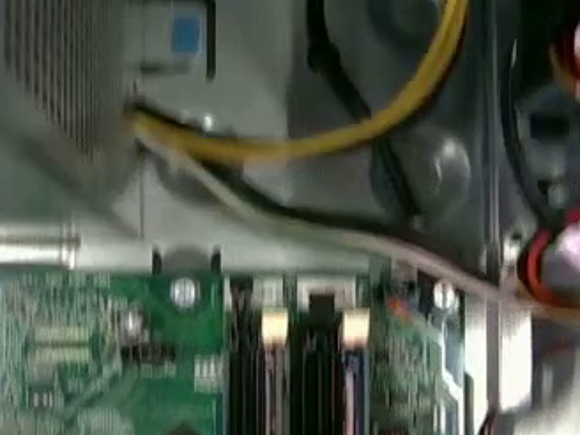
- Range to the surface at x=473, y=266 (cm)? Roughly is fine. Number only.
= 19
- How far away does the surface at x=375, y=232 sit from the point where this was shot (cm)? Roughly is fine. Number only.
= 20
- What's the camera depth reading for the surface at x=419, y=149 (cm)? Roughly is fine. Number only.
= 22
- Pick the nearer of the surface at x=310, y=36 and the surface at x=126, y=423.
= surface at x=126, y=423
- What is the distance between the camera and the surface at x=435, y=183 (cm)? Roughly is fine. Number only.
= 22
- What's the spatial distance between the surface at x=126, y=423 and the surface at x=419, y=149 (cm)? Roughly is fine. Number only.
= 12
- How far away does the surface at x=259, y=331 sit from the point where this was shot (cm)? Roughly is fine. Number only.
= 19
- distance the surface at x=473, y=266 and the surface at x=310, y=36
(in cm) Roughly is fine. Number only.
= 8
